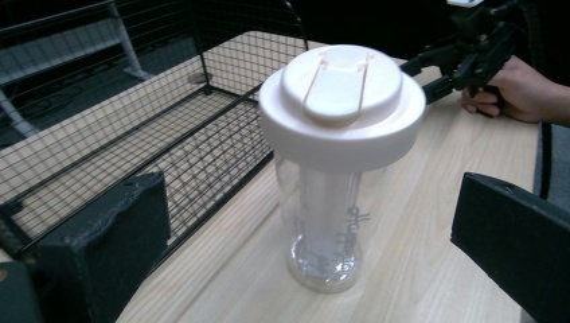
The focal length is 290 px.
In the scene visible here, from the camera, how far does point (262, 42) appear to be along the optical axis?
2.182ft

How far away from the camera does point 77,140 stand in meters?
0.416

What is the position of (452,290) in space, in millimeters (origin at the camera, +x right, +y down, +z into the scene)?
(136, 104, 235)

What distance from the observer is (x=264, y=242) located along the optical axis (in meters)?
0.280

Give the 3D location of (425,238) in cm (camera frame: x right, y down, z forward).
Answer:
(13.1, 7.2, 27.2)

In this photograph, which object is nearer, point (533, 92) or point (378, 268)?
point (378, 268)

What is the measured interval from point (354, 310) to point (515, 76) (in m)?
0.339

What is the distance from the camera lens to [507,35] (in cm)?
32.5

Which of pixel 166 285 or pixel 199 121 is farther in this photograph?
pixel 199 121

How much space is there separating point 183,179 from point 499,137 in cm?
39.9

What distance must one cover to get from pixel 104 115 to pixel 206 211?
291 mm

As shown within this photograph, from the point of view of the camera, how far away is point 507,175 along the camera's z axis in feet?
1.061

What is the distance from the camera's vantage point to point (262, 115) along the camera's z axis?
0.145 meters

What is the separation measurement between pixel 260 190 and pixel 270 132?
0.195 meters

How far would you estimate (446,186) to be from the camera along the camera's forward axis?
1.038 ft

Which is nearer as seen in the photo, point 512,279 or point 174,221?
point 512,279

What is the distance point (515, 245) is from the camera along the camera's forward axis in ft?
0.230

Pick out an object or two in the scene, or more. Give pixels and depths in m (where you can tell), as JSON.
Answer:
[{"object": "clear plastic tumbler", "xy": [330, 222]}, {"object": "pale pink round lid", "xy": [343, 101], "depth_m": 0.126}]
